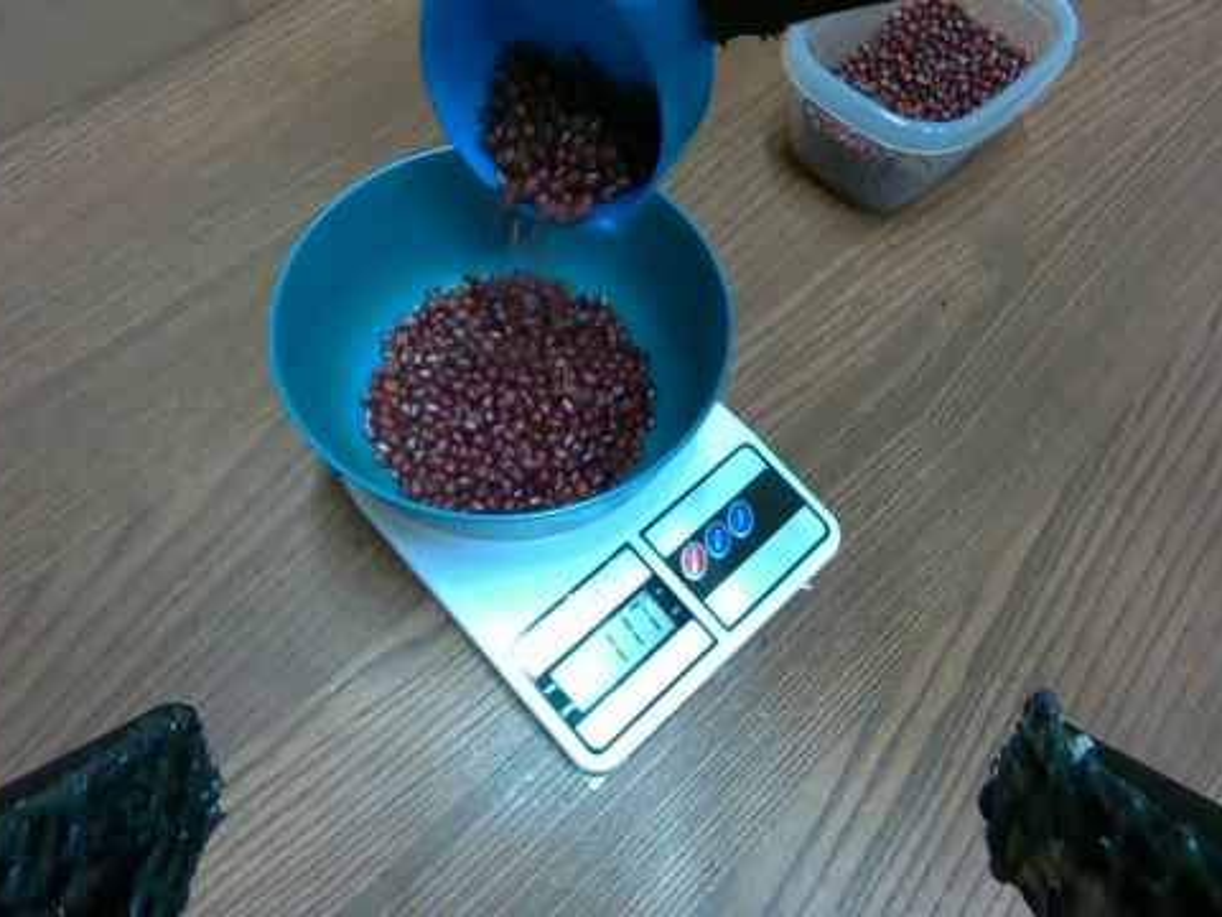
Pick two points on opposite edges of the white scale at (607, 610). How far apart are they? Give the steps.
Physical span ≈ 15.0 cm
Edges: (471, 638), (726, 411)
Apparent span = √((726 - 471)² + (638 - 411)²) = 341 px
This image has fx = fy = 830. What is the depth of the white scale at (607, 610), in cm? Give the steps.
Distance from the camera = focal length · physical span / apparent span = 830 · 15.0 / 341 = 36.5 cm
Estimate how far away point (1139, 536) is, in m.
0.39
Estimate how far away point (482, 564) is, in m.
0.34
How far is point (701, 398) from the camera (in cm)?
30.9
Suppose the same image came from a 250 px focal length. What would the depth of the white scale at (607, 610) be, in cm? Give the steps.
Distance from the camera = focal length · physical span / apparent span = 250 · 15.0 / 341 = 11.0 cm
